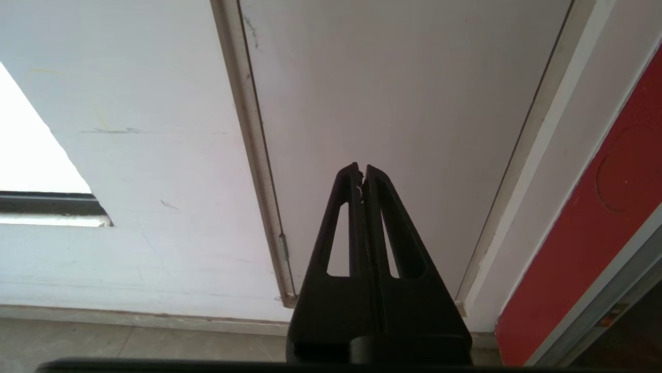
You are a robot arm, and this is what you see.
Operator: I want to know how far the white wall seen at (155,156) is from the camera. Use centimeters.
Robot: 69
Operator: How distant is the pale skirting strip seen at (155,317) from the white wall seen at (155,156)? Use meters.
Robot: 0.71
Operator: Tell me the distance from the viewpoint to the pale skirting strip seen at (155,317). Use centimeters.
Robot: 114
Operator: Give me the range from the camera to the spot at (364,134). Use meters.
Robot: 0.66
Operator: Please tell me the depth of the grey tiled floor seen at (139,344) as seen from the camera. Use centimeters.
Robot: 113
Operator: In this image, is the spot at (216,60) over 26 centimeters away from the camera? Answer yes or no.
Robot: Yes
